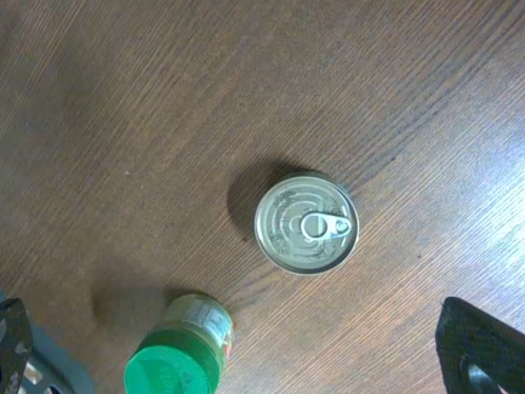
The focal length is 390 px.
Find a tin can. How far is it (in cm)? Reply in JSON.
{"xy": [306, 222], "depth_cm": 29.1}
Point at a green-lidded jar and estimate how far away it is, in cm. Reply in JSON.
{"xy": [176, 364], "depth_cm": 27.4}
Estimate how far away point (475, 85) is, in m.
0.281
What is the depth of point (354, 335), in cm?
33.1
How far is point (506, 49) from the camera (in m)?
0.274
